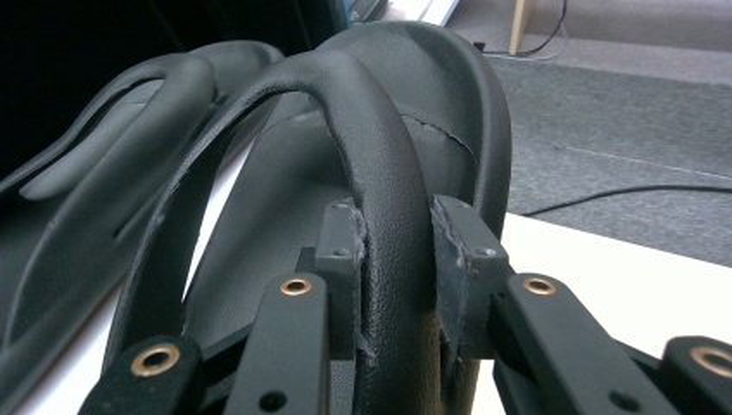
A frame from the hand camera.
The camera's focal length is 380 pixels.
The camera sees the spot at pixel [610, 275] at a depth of 31.7 centimetres.
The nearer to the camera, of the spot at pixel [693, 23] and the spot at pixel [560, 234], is the spot at pixel [560, 234].
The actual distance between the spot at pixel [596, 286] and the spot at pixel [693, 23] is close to 161.0 centimetres.
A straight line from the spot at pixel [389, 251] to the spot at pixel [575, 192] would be 116.8 centimetres long.
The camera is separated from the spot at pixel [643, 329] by 29.1 centimetres.
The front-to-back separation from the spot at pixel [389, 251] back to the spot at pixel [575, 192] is 99.7 centimetres.
